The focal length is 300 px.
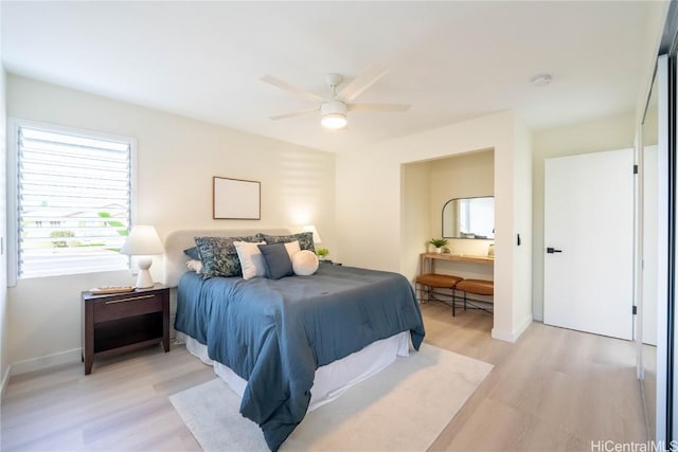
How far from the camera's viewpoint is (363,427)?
1847 mm

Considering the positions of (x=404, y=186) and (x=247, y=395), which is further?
(x=404, y=186)

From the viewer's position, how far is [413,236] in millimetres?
4691

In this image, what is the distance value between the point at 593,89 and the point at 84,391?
4954mm

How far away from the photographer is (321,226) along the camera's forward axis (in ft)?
16.3

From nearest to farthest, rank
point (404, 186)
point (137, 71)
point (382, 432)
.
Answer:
point (382, 432), point (137, 71), point (404, 186)

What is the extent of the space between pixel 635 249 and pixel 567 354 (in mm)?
1423

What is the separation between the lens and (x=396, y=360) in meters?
2.75

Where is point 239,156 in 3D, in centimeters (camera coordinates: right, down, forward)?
(-131, -93, 392)

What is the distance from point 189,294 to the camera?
2.89 metres

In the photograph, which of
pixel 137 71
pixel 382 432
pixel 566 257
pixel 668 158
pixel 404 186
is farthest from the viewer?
pixel 404 186

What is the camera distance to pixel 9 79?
2447 mm

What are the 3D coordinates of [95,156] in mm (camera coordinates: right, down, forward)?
(-2357, -678, 2871)

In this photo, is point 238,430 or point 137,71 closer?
point 238,430

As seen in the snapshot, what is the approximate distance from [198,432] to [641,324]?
3101mm

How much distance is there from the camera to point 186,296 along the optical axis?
9.57 ft

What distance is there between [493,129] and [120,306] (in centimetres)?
413

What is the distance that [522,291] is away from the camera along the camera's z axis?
356 centimetres

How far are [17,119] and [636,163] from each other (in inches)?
226

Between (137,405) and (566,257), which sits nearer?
(137,405)

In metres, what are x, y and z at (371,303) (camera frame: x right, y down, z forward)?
(0.27, 0.64, 2.44)

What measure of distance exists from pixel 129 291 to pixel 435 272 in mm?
4226

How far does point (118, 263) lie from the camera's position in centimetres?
299
